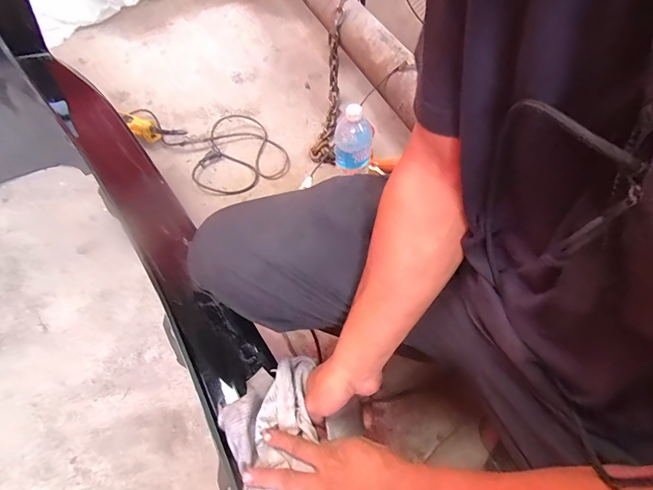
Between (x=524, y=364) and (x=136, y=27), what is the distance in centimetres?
178.5

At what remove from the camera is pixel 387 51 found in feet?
2.786

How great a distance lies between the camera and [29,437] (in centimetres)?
63.7

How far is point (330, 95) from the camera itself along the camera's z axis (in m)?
1.090

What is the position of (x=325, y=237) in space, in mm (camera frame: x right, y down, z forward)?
(-2, -9, 413)

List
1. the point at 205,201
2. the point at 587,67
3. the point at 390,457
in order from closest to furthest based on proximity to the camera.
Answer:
the point at 587,67 < the point at 390,457 < the point at 205,201

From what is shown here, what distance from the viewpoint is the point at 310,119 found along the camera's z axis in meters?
1.072

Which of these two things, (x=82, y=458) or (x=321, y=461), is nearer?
(x=321, y=461)

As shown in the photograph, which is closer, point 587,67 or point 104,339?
point 587,67

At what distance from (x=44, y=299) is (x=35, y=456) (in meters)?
0.323

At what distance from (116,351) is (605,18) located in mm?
841

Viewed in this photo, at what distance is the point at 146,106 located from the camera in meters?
1.152

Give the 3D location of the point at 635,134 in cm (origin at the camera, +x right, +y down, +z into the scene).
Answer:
(15.9, -5.7, 18.4)

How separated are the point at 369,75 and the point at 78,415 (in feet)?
3.022

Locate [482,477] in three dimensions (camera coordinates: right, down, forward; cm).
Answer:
(13.4, 19.9, 30.7)

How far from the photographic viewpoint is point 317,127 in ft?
3.436

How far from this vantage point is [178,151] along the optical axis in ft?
3.372

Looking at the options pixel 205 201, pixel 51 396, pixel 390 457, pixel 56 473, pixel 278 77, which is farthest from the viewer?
pixel 278 77

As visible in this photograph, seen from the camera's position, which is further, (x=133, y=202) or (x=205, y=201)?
(x=205, y=201)

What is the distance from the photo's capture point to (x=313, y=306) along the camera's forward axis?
1.382 feet

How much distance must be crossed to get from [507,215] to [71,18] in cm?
185.3

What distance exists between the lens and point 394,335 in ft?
1.291

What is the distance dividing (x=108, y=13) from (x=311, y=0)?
965mm
